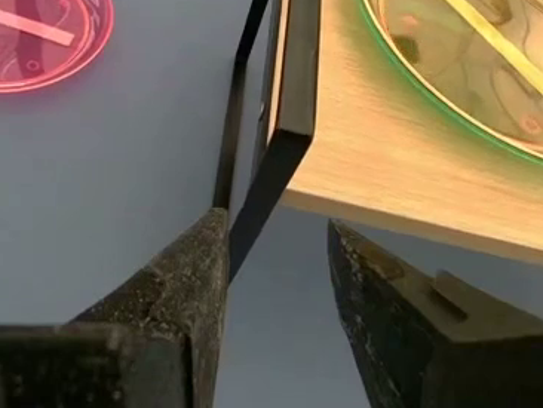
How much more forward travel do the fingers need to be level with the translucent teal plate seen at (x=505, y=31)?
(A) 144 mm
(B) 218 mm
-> A
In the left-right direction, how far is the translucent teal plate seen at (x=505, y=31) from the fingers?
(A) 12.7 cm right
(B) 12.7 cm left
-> A
